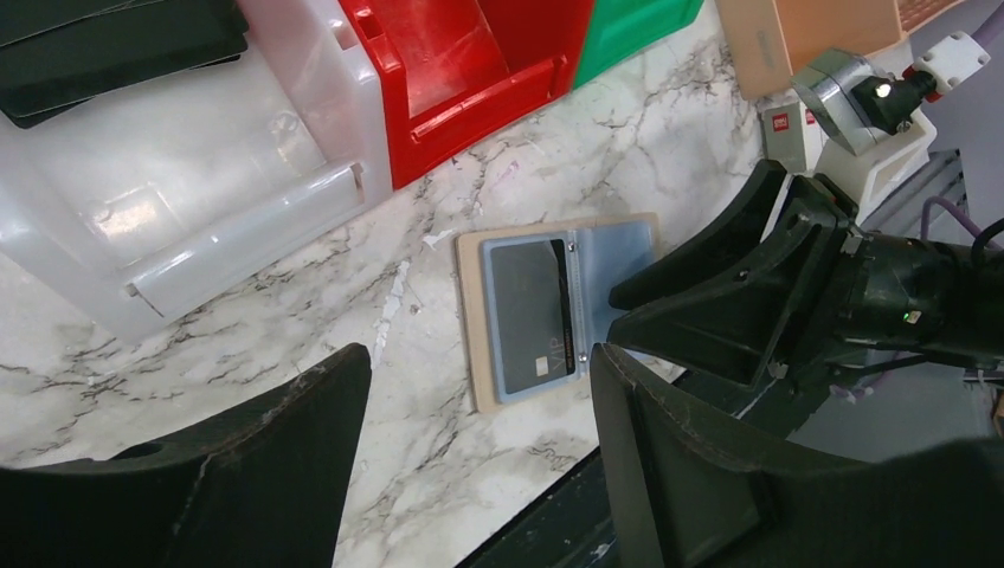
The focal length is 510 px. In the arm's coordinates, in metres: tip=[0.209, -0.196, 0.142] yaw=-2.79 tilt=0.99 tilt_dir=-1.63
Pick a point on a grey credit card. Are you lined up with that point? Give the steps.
Grey credit card: pixel (534, 357)
Spot straight below the gripper: (357, 327)
Offset right in the picture: about 0.103 m
Offset up in the picture: about -0.022 m
Picture right, in the arm's axes = (cos(yaw), sin(yaw)) = (cos(-2.79), sin(-2.79)) = (-0.939, -0.344)
Picture up, in the arm's axes = (-sin(yaw), cos(yaw)) = (0.344, -0.939)
Move = offset right * picture right + offset up * picture up = 0.103 * (-0.939, -0.344) + (-0.022) * (0.344, -0.939) = (-0.104, -0.015) m
Target = tip + move = (0.209, -0.196) + (-0.104, -0.015) = (0.105, -0.211) m
Distance to move = sqrt((-0.104)^2 + (-0.015)^2) = 0.105 m
Lined up (within 0.02 m)? 0.105 >= 0.02, so no
